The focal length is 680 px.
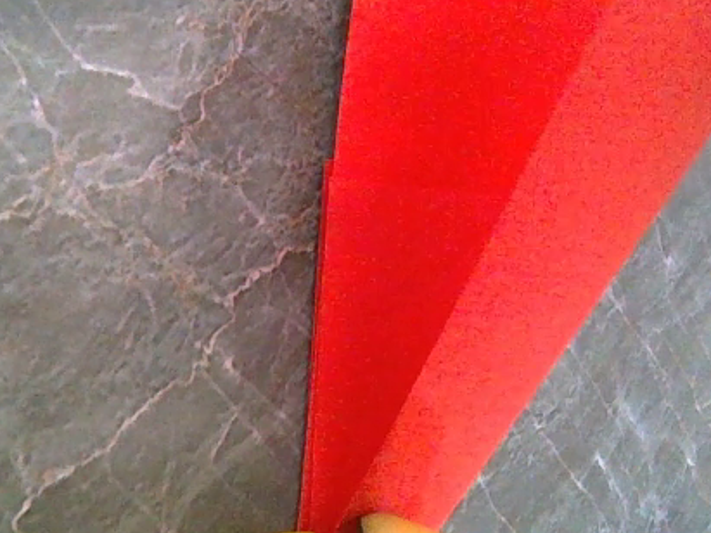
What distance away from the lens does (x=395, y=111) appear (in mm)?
101

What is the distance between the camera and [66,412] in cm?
7.5

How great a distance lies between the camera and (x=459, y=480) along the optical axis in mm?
109

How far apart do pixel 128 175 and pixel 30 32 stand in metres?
0.018

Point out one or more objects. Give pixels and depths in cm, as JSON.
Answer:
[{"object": "doubled paper", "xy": [516, 144], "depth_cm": 11.1}]

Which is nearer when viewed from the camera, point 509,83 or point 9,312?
point 9,312

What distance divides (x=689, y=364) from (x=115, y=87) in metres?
0.138

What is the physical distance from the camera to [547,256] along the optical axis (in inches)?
4.61

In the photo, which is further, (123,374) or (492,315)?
(492,315)

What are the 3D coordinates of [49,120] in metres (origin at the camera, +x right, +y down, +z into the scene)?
(-0.034, -0.016, 0.075)

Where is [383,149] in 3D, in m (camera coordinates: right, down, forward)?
(0.004, -0.017, 0.100)

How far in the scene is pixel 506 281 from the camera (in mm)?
111

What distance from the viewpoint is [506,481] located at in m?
0.118

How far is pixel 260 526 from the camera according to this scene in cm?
8.9

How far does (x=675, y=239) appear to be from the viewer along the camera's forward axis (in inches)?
6.13

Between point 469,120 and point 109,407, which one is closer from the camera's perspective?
point 109,407

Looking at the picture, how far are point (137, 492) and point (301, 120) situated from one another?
0.175 ft

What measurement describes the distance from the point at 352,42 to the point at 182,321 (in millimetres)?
47
